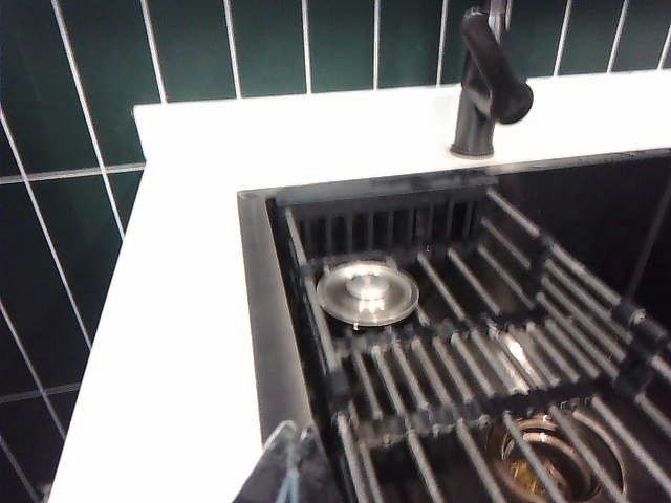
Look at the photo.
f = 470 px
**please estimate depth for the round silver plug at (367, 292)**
39.0 centimeters

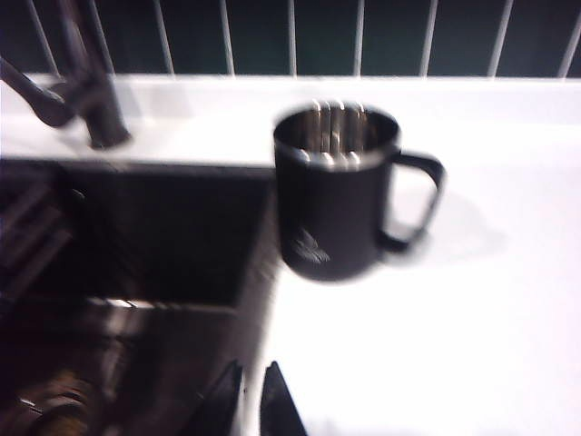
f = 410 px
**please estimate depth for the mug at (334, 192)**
25.3 centimeters

